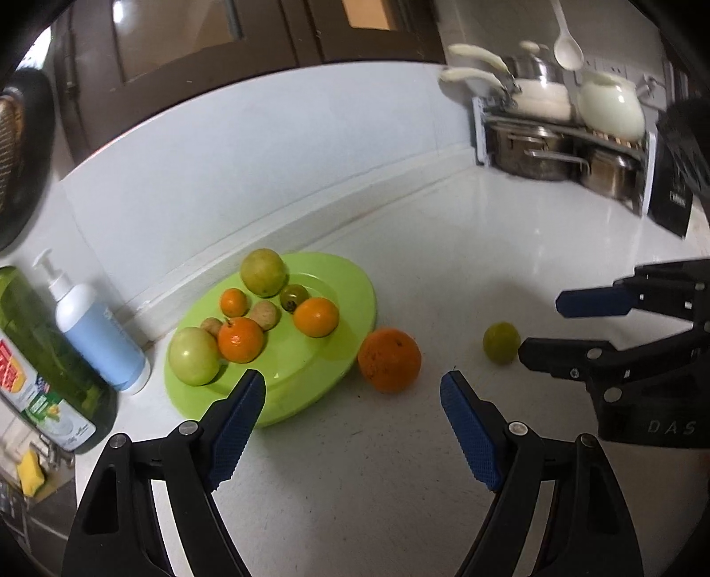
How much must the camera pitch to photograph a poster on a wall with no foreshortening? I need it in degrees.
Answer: 37°
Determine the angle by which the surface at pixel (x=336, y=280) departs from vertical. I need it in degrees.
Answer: 70°
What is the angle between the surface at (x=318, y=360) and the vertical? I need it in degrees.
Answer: 72°
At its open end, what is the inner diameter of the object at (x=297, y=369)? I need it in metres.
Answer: 0.195m
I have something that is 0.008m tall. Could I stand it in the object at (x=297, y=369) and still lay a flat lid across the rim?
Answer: yep
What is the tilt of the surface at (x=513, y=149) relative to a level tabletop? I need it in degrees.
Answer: 84°
